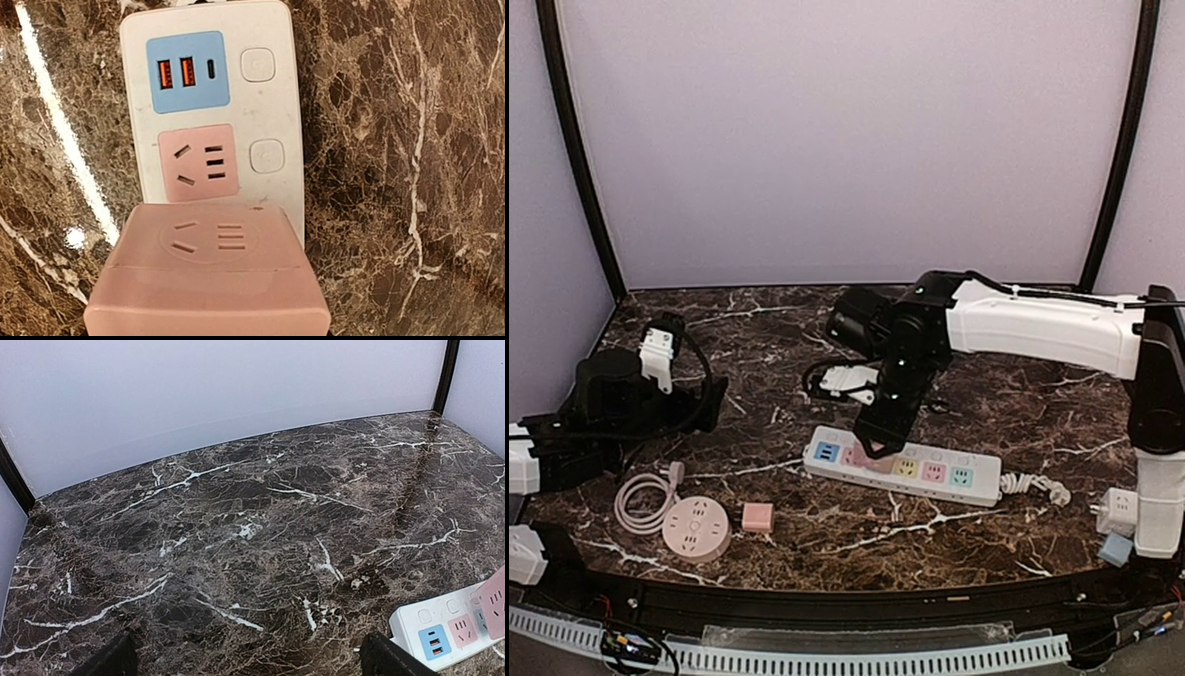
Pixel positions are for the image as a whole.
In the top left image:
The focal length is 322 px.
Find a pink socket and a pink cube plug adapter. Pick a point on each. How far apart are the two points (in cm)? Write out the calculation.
Pink socket: at (196, 164), depth: about 14.5 cm
Pink cube plug adapter: at (210, 302), depth: about 6.8 cm
Difference across the image: about 3.3 cm
Depth difference = 14.5 - 6.8 = 7.7 cm
Total distance = sqrt(difference across the image^2 + depth difference^2) = sqrt(3.3^2 + 7.7^2) = 8.4 cm
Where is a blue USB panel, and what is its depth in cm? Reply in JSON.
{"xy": [186, 70], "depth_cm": 13.5}
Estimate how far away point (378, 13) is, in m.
0.16
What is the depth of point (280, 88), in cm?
13.8
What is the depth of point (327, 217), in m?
0.19
